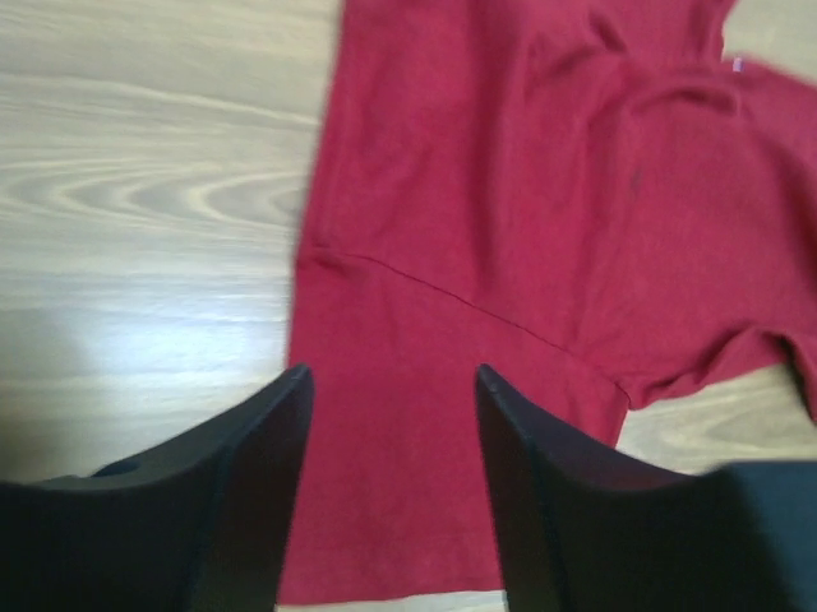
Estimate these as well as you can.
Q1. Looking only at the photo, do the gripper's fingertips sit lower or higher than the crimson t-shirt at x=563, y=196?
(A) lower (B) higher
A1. A

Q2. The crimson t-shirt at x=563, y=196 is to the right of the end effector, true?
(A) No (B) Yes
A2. B

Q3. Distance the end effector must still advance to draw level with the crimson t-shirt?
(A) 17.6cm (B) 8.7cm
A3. A

